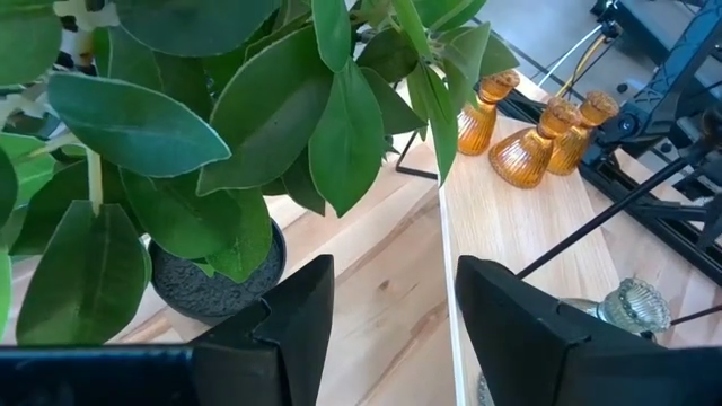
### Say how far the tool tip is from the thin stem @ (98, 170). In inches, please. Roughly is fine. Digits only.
3

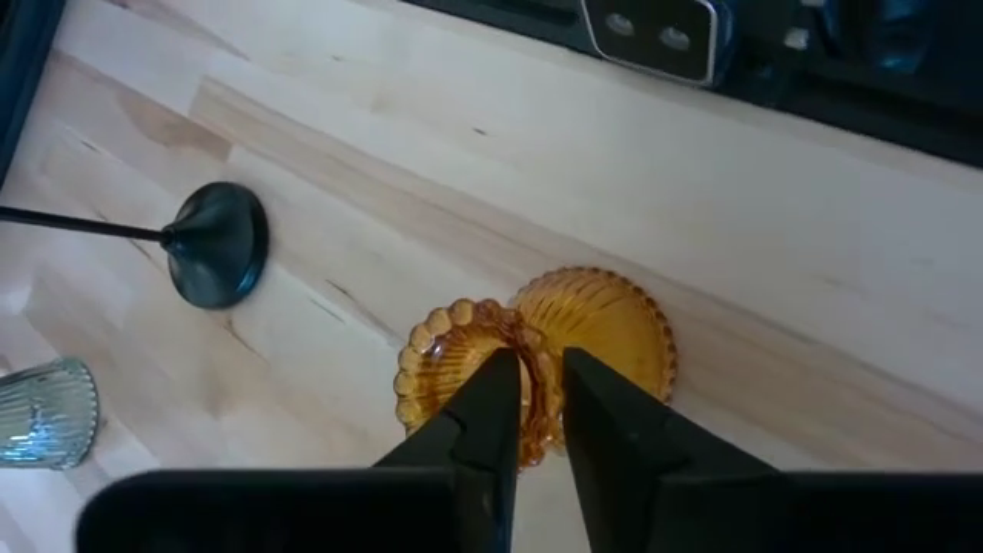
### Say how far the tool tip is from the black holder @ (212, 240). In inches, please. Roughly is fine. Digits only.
8

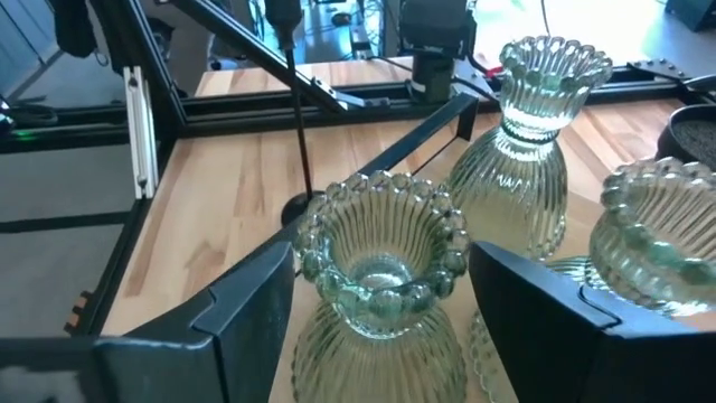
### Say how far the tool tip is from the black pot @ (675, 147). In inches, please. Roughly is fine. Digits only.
14

